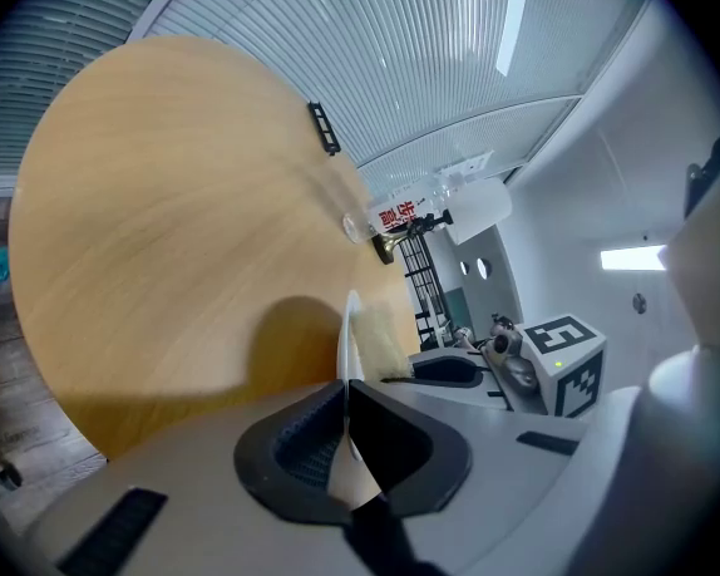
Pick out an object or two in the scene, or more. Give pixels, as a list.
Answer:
- plate (345, 336)

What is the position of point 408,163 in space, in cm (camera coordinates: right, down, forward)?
(33.2, -82.1, 111.7)

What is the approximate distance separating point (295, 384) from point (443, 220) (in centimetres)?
52.4

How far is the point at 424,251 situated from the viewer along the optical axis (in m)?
2.861

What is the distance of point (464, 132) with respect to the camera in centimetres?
88.8

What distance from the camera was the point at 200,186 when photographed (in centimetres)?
10.0

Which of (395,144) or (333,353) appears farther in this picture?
(395,144)

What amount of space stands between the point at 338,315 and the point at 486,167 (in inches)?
83.02

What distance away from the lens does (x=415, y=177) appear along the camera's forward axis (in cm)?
134.4

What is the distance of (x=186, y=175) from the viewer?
90 millimetres

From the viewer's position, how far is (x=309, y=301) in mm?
183

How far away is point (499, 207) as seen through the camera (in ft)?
1.350

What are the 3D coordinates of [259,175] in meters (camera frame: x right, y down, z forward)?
(-0.104, -0.119, 0.164)

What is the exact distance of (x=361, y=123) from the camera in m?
0.675

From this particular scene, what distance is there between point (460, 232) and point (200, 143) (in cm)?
53.1

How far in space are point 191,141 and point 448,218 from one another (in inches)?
21.03

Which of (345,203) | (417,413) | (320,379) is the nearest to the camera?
(417,413)

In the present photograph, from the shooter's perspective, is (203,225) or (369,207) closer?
(203,225)
